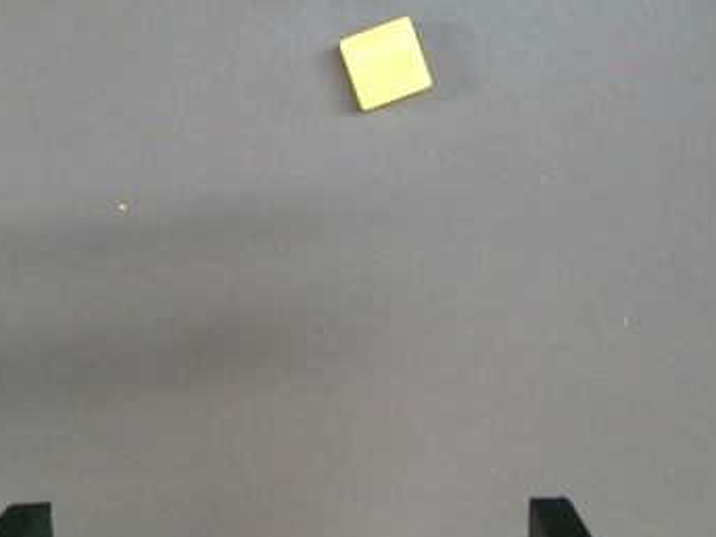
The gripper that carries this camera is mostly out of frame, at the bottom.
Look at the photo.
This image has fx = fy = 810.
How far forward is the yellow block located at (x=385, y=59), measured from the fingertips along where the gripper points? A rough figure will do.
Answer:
Along the tool axis, the yellow block located at (x=385, y=59) sits beyond the tool tip by 40 centimeters.
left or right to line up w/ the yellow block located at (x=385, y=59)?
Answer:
The yellow block located at (x=385, y=59) lies to the gripper's right.
